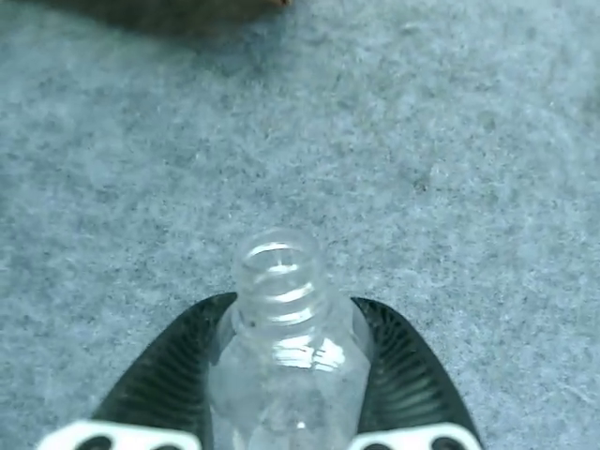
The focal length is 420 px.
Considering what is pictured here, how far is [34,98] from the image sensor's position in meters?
0.146

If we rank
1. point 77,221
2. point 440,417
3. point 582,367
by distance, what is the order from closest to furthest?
point 440,417 < point 77,221 < point 582,367

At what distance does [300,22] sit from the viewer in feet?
0.499

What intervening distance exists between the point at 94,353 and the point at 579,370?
0.192 m

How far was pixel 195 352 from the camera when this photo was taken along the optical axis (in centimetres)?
9.8

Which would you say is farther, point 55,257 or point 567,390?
point 567,390

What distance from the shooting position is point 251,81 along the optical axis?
0.152m

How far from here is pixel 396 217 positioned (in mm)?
161

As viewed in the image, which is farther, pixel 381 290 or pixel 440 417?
pixel 381 290

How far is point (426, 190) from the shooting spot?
16.1 cm

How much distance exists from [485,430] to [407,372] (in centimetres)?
10.9

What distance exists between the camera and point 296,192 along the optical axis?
15.7cm

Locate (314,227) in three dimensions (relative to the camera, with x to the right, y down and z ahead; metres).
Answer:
(0.001, 0.001, 0.159)

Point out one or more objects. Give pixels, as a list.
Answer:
- clear bottle (279,323)

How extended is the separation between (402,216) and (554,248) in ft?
0.208

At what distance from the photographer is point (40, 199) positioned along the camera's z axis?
0.149m

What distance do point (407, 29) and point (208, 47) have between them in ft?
0.237

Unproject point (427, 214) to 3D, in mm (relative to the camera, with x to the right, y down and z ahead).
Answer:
(45, -4, 162)
